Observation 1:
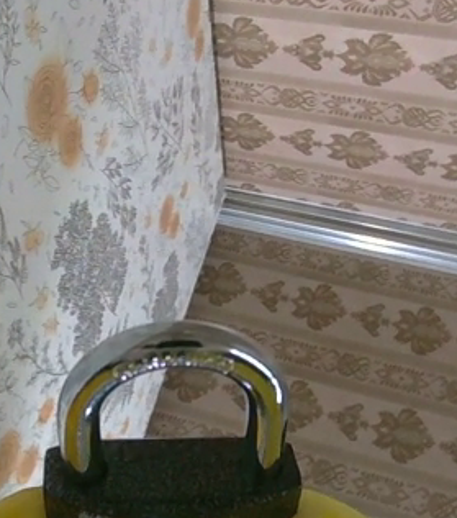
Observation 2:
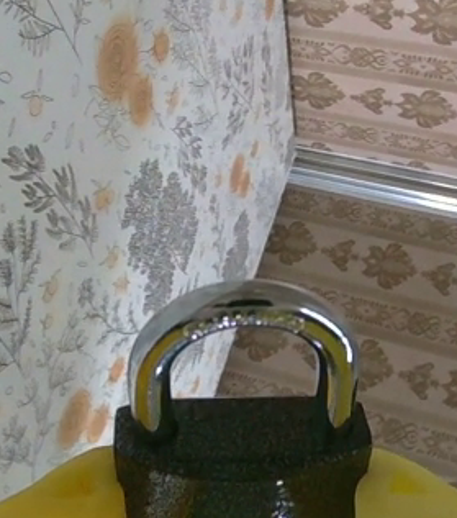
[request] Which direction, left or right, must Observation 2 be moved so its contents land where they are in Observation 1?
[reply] left
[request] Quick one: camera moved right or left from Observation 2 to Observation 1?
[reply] right
